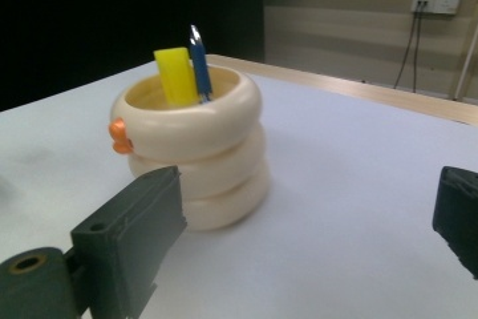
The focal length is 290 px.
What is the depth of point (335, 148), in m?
0.30
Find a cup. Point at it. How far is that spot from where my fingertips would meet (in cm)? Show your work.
Where the fingertips would meet: pixel (303, 176), depth ≈ 11.2 cm
Cup: pixel (191, 145), depth ≈ 16.9 cm
Ahead = object depth - fingertip depth = 16.9 - 11.2 = 5.7 cm
Right of the fingertips ≈ -6.1 cm
Down from the fingertips ≈ -1.4 cm
Distance = √(ahead² + right² + down²) = √(5.7² + (-6.1)² + (-1.4)²) = 8.5 cm
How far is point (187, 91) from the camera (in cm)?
20.3
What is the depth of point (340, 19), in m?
1.39
